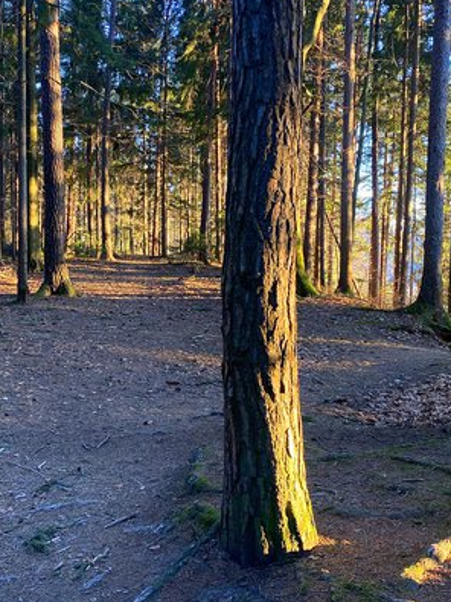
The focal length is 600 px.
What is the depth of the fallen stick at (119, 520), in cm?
487.3
